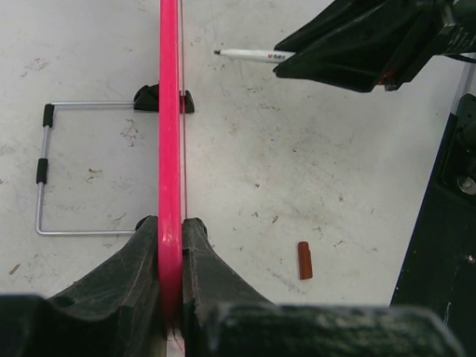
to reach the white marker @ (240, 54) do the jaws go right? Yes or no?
Yes

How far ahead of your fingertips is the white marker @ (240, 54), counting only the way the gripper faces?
It's 20.4 centimetres.

